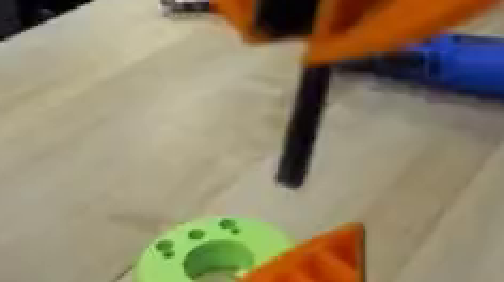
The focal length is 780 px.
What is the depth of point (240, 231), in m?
0.441
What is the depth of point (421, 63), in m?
0.617
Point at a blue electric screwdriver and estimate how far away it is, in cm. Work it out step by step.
Position in the image: (494, 67)
Endpoints: (469, 93), (477, 38)
Size in pixels = sqrt((477 - 469)^2 + (93 - 38)^2) = 56 px
Actual size ≈ 4.2 cm
Distance from the camera = focal length * actual size / size in pixels = 780 * 4.2 / 56 = 58.5 cm
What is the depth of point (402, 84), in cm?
63.9
